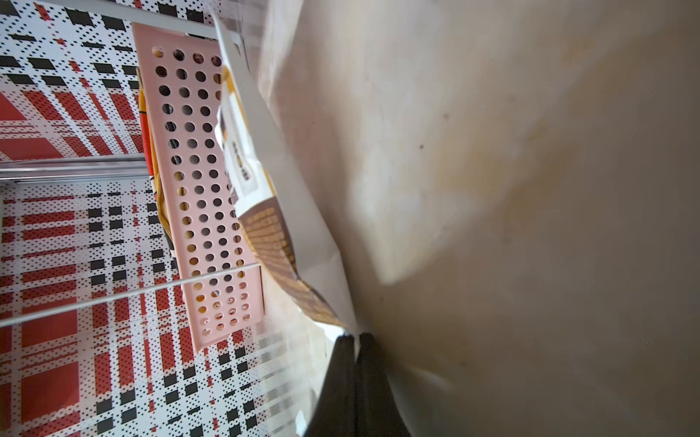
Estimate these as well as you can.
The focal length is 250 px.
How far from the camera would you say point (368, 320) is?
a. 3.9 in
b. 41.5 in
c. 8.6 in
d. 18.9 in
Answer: a
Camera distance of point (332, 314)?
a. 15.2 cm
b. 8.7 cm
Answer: b
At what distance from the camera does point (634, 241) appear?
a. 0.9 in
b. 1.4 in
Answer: b
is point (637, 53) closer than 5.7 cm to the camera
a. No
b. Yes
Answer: b
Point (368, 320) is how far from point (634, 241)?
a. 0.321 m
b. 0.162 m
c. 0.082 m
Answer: c
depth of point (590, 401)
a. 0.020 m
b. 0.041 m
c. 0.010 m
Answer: b
